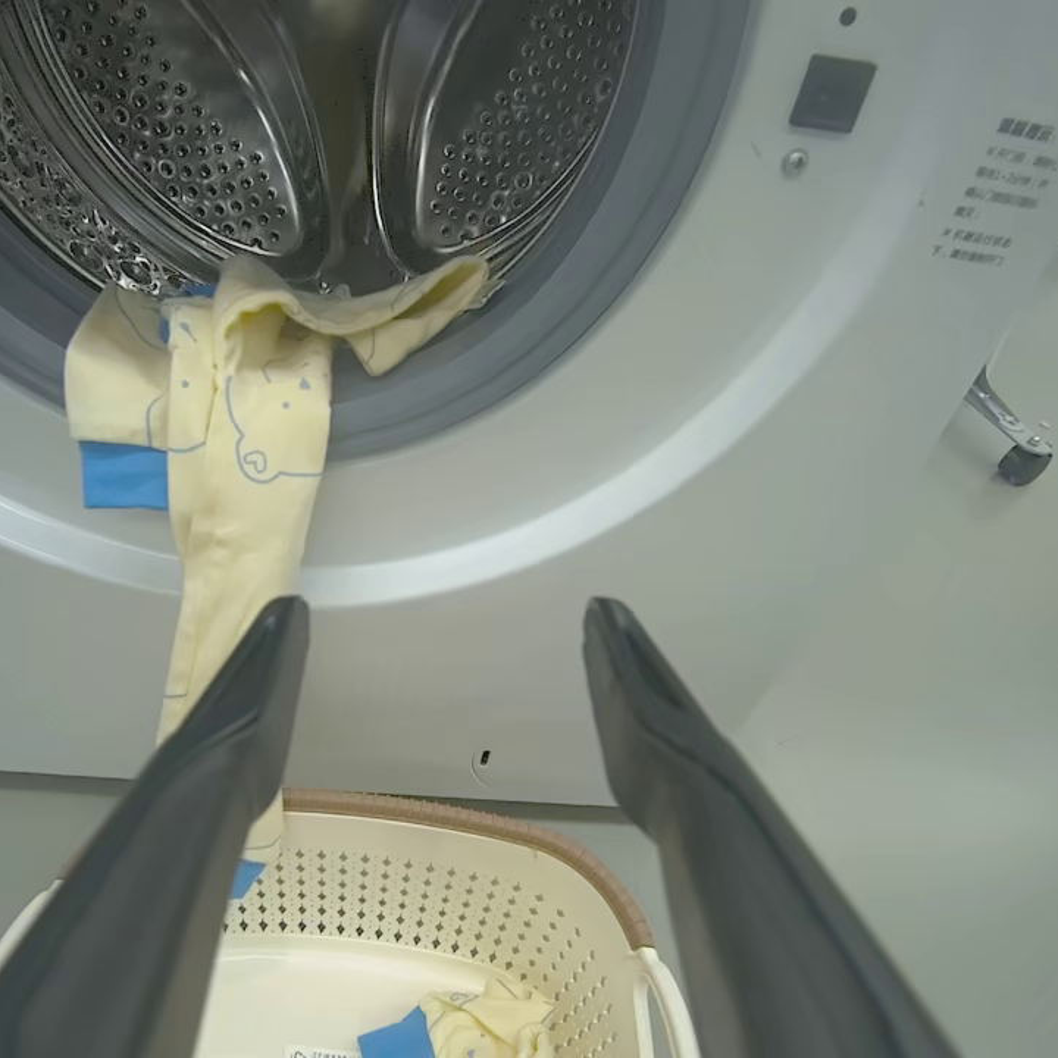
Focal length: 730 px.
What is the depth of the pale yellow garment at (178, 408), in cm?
30.3
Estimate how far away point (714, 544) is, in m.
0.345
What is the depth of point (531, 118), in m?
0.557
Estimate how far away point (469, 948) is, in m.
0.427
